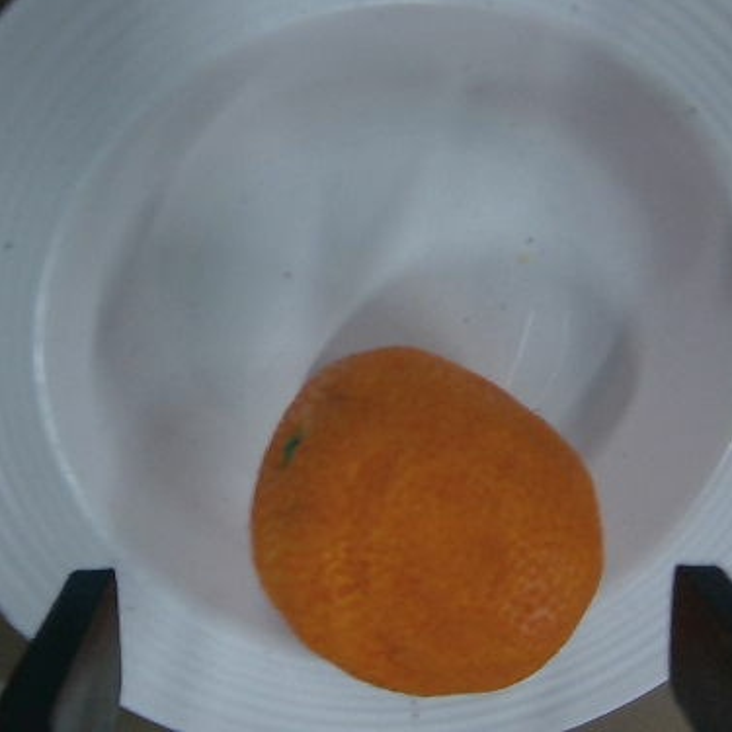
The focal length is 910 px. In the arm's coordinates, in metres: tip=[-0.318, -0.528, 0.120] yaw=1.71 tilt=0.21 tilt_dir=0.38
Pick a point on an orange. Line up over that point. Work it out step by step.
Orange: pixel (424, 518)
Spot straight below the gripper: (357, 437)
Error right in the picture ≈ 0.014 m
Error up in the picture ≈ -0.015 m
Picture right, in the arm's axes = (cos(yaw), sin(yaw)) = (cos(1.71), sin(1.71)) = (-0.139, 0.990)
Picture up, in the arm's axes = (-sin(yaw), cos(yaw)) = (-0.990, -0.139)
Move = error right × picture right + error up × picture up = 0.014 × (-0.139, 0.990) + (-0.015) × (-0.990, -0.139) = (0.013, 0.016) m
Goal = tip + move = (-0.318, -0.528) + (0.013, 0.016) = (-0.305, -0.512) m
Distance to move = √(0.013² + 0.016²) = 0.021 m
Already lined up (within 0.02 m)? 0.021 ≥ 0.02, so no
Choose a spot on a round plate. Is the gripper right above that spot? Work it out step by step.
Round plate: pixel (442, 86)
Spot straight below the gripper: (357, 437)
Error right in the picture ≈ 0.026 m
Error up in the picture ≈ 0.076 m
Picture right, in the arm's axes = (cos(yaw), sin(yaw)) = (cos(1.71), sin(1.71)) = (-0.139, 0.990)
Picture up, in the arm's axes = (-sin(yaw), cos(yaw)) = (-0.990, -0.139)
Move = error right × picture right + error up × picture up = 0.026 × (-0.139, 0.990) + 0.076 × (-0.990, -0.139) = (-0.079, 0.015) m
Goal = tip + move = (-0.318, -0.528) + (-0.079, 0.015) = (-0.397, -0.513) m
Distance to move = √((-0.079)² + 0.015²) = 0.080 m
Lined up (within 0.02 m)? 0.080 ≥ 0.02, so no
